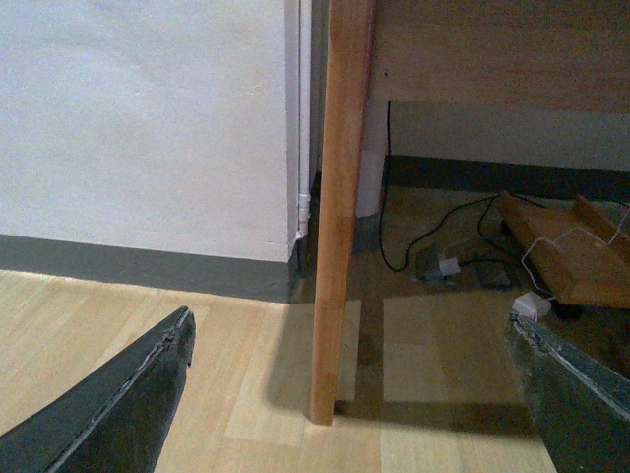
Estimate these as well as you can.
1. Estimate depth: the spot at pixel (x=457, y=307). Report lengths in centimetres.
88.9 centimetres.
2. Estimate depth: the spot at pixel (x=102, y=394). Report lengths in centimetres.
6.9 centimetres.
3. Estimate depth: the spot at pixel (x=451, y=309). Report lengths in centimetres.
88.5 centimetres.
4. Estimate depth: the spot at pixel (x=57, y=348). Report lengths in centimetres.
76.3 centimetres.
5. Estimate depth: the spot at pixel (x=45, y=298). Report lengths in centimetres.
88.4 centimetres.
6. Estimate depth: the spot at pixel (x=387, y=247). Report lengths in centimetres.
107.9 centimetres.
